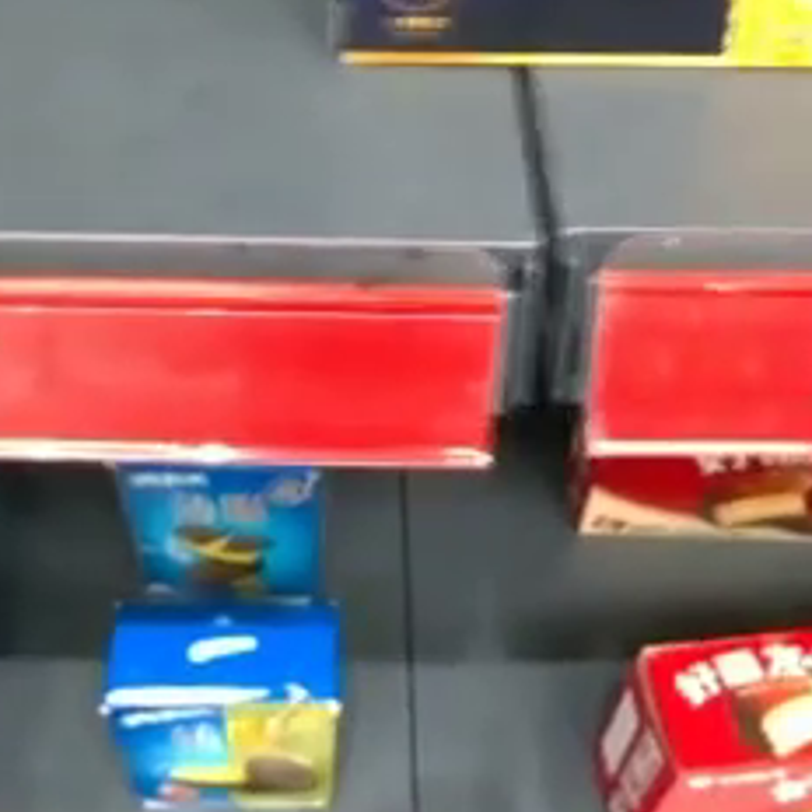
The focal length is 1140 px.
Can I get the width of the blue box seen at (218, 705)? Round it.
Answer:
0.10 metres
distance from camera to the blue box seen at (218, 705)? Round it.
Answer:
0.47 metres
